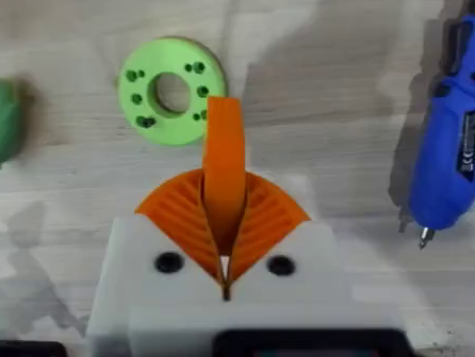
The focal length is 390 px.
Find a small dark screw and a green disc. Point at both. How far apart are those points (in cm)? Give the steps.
Small dark screw: at (169, 261), depth ≈ 12.2 cm
Green disc: at (169, 54), depth ≈ 30.9 cm
Offset in the image plane ≈ 11.7 cm
Depth offset = 30.9 - 12.2 = 18.7 cm
Straight-line distance = √(offset in the image plane² + depth offset²) = √(11.7² + 18.7²) = 22.1 cm
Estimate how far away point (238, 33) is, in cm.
31.3
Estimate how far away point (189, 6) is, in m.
0.31
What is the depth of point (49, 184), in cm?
39.7
